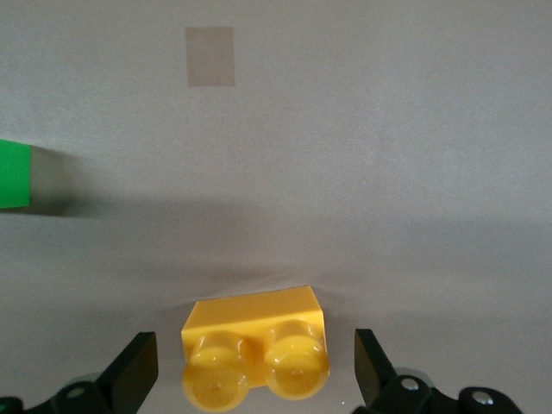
How far to the left or right of where the gripper is pointing is the green brick? (Unit: inches) Reply in plain English.
Answer:
Best guess: 4.5 inches left.
Can you tell me the distance from the gripper's fingers to the block at column 257, row 340? (Unit: inches) Reply in plain English.
Answer:
Around 0.8 inches, I'd say.
